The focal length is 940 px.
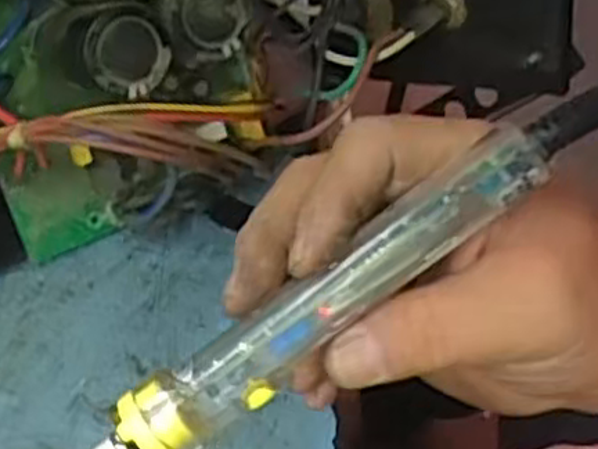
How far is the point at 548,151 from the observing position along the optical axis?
0.282m

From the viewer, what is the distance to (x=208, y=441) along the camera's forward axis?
286mm

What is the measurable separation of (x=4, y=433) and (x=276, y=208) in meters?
0.175

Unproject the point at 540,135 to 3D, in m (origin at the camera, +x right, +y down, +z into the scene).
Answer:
(0.068, -0.025, 0.282)

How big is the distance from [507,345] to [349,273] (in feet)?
0.168

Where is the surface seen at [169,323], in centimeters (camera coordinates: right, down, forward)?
(-5.9, 4.5, 42.0)

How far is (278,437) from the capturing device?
388 millimetres

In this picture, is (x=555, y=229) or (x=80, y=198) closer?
(x=555, y=229)

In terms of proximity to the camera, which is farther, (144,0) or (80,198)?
(80,198)

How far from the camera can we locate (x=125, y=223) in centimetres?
43.9

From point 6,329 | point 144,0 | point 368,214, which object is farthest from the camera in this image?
point 6,329

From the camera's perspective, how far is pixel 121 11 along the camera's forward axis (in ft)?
1.139

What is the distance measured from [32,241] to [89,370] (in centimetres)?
6.9

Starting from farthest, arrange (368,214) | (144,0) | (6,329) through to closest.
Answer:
1. (6,329)
2. (144,0)
3. (368,214)

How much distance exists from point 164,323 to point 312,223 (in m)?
0.167

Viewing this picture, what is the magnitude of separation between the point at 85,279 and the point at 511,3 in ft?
0.756

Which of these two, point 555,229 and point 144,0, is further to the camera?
point 144,0

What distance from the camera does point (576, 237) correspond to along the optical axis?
295mm

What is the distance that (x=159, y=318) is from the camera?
0.421 m

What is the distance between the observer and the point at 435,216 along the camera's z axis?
282 mm

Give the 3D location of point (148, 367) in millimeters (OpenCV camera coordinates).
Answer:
(-67, 64, 409)

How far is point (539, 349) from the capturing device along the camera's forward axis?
290mm

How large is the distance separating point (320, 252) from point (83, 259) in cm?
19.7
